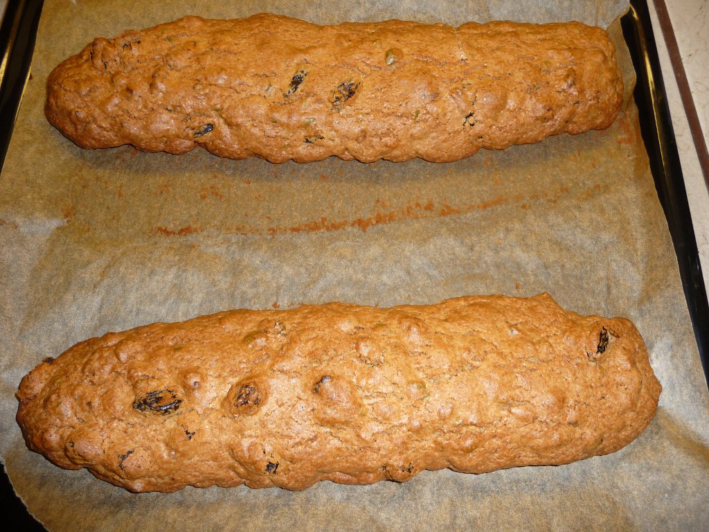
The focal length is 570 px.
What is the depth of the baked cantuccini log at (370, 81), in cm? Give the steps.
Opposite edges: (46, 88), (625, 88)
Physical size ≈ 32.7 cm
Apparent size = 625 - 46 = 579 px
Distance from the camera = focal length * physical size / apparent size = 570 * 32.7 / 579 = 32.2 cm
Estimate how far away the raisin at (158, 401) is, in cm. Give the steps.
Opposite edges: (133, 408), (182, 399)
Physical size ≈ 2.1 cm
Apparent size = sqrt((182 - 133)^2 + (408 - 399)^2) = 50 px
Distance from the camera = focal length * physical size / apparent size = 570 * 2.1 / 50 = 23.9 cm
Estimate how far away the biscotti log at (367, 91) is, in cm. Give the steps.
Opposite edges: (44, 91), (622, 87)
Physical size ≈ 32.7 cm
Apparent size = sqrt((622 - 44)^2 + (91 - 87)^2) = 578 px
Distance from the camera = focal length * physical size / apparent size = 570 * 32.7 / 578 = 32.2 cm
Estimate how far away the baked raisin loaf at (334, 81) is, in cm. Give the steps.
Opposite edges: (47, 88), (622, 88)
Physical size ≈ 32.5 cm
Apparent size = 622 - 47 = 575 px
Distance from the camera = focal length * physical size / apparent size = 570 * 32.5 / 575 = 32.2 cm
